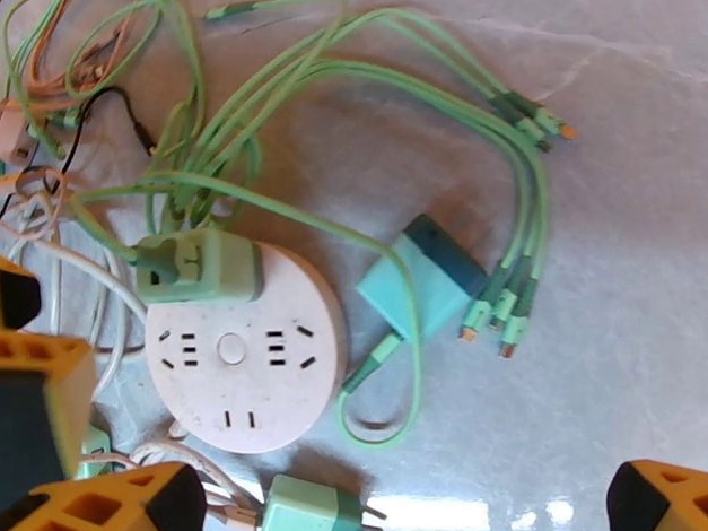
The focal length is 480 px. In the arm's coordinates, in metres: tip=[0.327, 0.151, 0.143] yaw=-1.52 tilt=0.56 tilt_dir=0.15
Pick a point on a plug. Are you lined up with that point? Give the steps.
Plug: pixel (312, 522)
Spot straight below the gripper: (428, 366)
Error right in the picture ~ -0.055 m
Error up in the picture ~ -0.074 m
Picture right, in the arm's axes = (cos(yaw), sin(yaw)) = (cos(-1.52), sin(-1.52)) = (0.051, -0.999)
Picture up, in the arm's axes = (-sin(yaw), cos(yaw)) = (0.999, 0.051)
Move = error right * picture right + error up * picture up = -0.055 * (0.051, -0.999) + (-0.074) * (0.999, 0.051) = (-0.077, 0.051) m
Target = tip + move = (0.327, 0.151) + (-0.077, 0.051) = (0.250, 0.202) m
Length of the move = sqrt((-0.077)**2 + 0.051**2) = 0.092 m
Lined up (within 0.02 m)? 0.092 >= 0.02, so no
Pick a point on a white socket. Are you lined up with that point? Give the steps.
White socket: pixel (246, 374)
Spot straight below the gripper: (428, 366)
Error right in the picture ~ -0.081 m
Error up in the picture ~ -0.001 m
Picture right, in the arm's axes = (cos(yaw), sin(yaw)) = (cos(-1.52), sin(-1.52)) = (0.051, -0.999)
Picture up, in the arm's axes = (-sin(yaw), cos(yaw)) = (0.999, 0.051)
Move = error right * picture right + error up * picture up = -0.081 * (0.051, -0.999) + (-0.001) * (0.999, 0.051) = (-0.005, 0.081) m
Target = tip + move = (0.327, 0.151) + (-0.005, 0.081) = (0.322, 0.232) m
Length of the move = sqrt((-0.005)**2 + 0.081**2) = 0.081 m
Lined up (within 0.02 m)? 0.081 >= 0.02, so no
